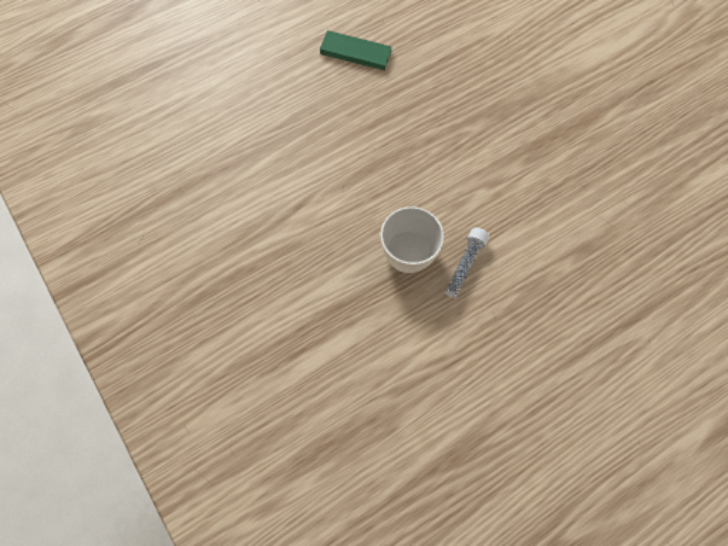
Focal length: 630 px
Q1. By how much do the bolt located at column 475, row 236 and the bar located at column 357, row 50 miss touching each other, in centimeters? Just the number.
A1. 17.7

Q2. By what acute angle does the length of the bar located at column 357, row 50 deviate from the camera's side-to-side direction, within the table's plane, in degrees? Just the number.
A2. 17

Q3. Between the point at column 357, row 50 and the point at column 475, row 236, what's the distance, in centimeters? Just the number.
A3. 21.1

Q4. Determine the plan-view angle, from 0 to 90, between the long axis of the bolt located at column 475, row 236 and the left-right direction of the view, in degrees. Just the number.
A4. 63

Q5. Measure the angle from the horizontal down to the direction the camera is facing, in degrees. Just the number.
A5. 69

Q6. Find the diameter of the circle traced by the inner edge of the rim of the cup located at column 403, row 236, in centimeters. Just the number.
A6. 4.5

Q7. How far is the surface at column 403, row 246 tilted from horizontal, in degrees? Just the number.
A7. 0

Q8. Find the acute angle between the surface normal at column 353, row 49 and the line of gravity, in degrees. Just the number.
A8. 2

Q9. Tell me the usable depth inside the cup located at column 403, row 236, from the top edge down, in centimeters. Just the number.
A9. 3.1

